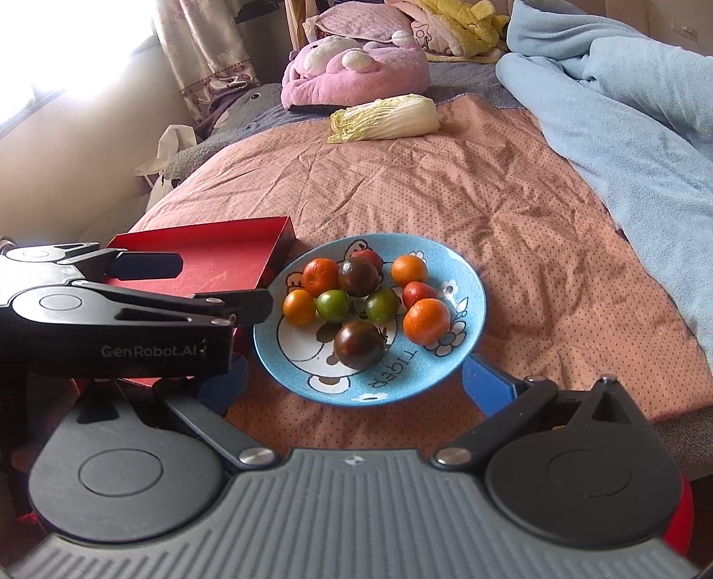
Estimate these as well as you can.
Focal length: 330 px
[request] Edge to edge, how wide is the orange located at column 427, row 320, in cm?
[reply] It's about 3.9 centimeters across.
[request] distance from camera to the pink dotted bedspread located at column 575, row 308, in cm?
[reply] Maybe 26.4 centimeters.
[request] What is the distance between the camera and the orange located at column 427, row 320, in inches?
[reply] Approximately 9.9 inches.
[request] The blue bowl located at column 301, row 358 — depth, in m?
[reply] 0.281 meters, roughly.
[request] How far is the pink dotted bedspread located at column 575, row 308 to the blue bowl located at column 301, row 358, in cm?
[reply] It comes to 25.9 centimeters.
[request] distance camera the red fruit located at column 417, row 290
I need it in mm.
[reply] That's 285 millimeters.
